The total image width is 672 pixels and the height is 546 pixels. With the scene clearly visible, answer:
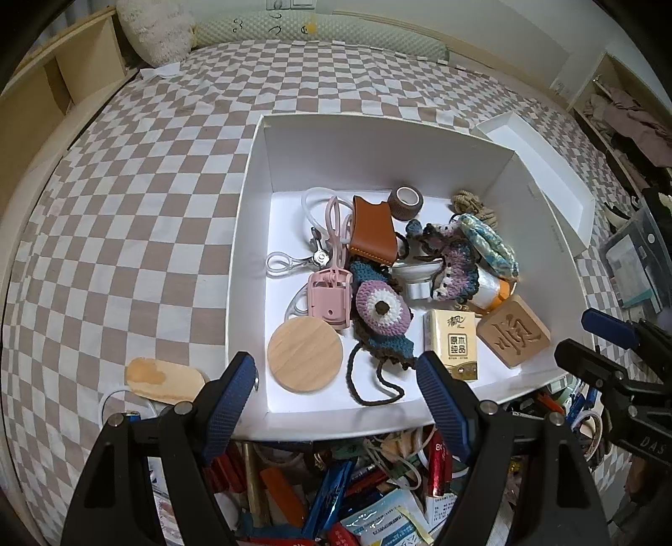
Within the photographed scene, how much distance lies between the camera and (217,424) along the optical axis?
7.2 cm

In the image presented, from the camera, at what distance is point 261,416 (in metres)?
0.18

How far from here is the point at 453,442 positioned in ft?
0.23

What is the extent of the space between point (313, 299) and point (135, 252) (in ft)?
0.75

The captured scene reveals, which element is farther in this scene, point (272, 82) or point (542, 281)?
point (272, 82)

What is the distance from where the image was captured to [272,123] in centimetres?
21.1

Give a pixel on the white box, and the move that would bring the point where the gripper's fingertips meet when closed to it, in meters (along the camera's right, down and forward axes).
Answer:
[248,252], offset (-0.063, -0.061, 0.053)

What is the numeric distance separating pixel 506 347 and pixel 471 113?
1.851 ft

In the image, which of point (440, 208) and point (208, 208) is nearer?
point (208, 208)

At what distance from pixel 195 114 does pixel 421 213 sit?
42.5cm

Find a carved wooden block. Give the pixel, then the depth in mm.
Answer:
(513,330), 227 mm

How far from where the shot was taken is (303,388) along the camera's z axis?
214mm

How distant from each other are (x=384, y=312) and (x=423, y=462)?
140 mm

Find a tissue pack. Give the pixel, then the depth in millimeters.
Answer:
(452, 345), 227 millimeters

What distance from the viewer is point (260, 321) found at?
0.23 meters

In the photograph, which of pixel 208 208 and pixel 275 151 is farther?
pixel 208 208

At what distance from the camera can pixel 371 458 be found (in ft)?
0.59

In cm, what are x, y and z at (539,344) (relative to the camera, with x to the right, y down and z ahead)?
(22.3, 6.1, 21.0)

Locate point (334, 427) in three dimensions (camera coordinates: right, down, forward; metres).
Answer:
(0.000, 0.081, 0.135)

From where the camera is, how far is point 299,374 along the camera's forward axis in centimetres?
21.7

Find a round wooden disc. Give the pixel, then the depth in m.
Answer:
(305,353), 0.221 m
